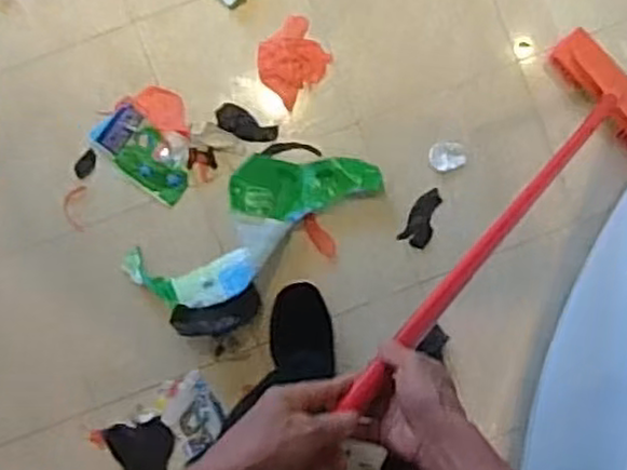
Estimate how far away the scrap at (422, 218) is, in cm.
132.9
